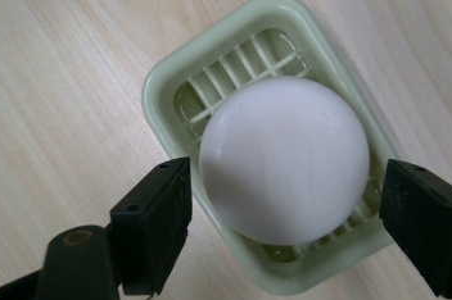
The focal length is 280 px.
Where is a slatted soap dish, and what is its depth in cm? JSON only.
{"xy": [167, 91], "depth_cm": 12.4}
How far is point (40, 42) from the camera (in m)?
0.155
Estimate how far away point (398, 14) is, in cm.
14.2
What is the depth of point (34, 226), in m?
0.167
